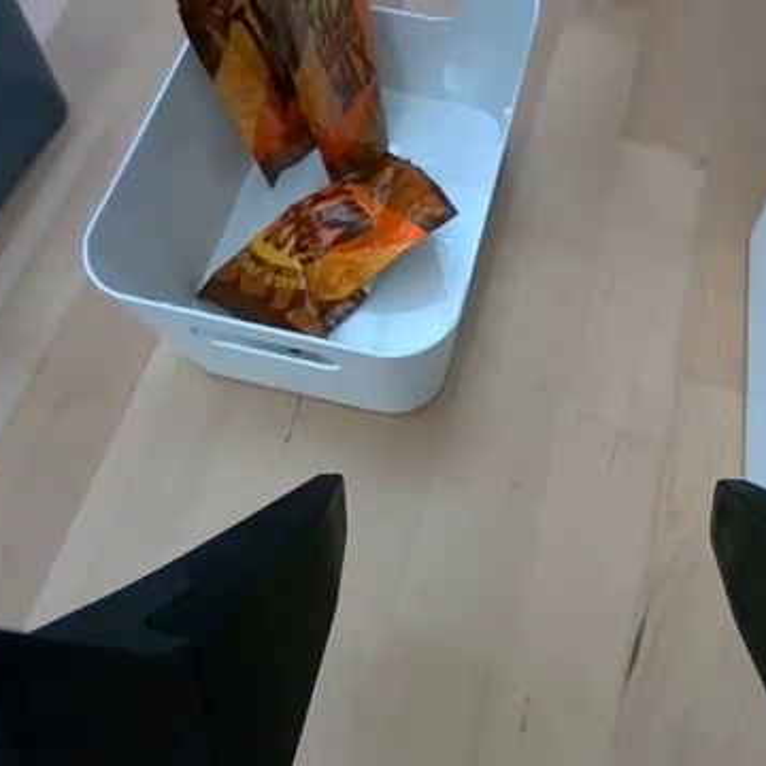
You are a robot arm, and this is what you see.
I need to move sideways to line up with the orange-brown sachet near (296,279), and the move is 7.8 cm to the left.
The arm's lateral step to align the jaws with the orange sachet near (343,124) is 6.0 cm to the left.
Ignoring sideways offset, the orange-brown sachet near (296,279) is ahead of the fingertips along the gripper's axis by 20.3 cm.
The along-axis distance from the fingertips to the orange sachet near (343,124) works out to 24.2 cm.
